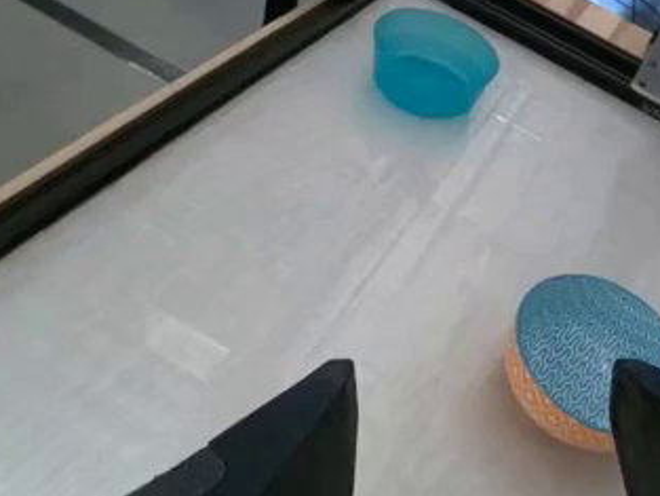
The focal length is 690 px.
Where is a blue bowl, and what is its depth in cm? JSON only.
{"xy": [437, 64], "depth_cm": 61.4}
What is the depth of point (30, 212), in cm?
43.1
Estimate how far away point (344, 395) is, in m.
0.094
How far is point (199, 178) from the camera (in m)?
0.506
